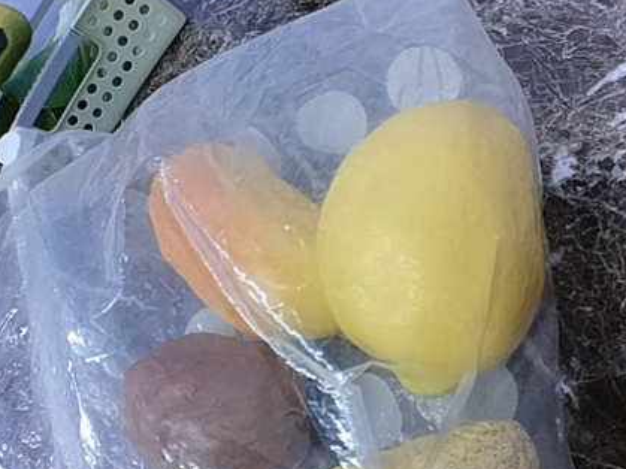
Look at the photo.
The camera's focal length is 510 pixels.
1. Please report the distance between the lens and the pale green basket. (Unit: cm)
32.5
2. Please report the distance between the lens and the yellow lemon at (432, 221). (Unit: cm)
11.8
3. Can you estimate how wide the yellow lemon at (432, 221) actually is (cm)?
6.0
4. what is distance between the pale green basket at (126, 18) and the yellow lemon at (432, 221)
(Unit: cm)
33.8
